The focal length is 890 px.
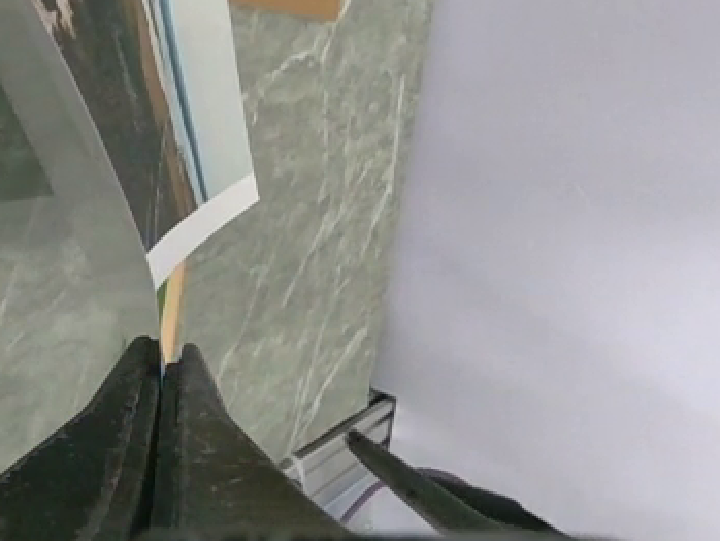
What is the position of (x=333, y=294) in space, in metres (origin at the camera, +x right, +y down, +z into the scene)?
(-0.025, 0.019, 0.739)

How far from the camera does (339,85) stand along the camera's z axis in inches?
25.95

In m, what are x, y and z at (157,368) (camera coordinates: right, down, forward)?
(-0.029, 0.014, 0.124)

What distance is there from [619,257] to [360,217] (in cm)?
22.5

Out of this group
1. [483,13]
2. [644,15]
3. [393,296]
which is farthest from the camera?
[393,296]

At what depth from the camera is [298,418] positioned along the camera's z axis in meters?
0.738

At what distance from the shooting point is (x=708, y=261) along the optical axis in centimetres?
77.1

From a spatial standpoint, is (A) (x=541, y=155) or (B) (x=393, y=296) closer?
(A) (x=541, y=155)

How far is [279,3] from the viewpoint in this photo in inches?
21.76

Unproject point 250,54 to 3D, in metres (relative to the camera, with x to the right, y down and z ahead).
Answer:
(-0.068, -0.133, 0.544)

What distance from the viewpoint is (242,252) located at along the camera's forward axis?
59.4 centimetres

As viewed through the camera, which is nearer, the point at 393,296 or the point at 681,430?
the point at 681,430

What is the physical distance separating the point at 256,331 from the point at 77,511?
56.4 cm

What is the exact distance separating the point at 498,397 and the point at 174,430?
78.8 centimetres

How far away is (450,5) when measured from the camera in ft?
2.700

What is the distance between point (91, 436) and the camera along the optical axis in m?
0.095

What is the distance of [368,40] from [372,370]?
31.9cm

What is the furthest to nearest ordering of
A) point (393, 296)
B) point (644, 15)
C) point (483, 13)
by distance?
point (393, 296) > point (483, 13) > point (644, 15)

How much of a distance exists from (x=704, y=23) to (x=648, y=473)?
1.232 feet

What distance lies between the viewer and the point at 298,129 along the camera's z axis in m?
0.617

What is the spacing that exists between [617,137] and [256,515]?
0.750 m

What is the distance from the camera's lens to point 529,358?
2.780ft
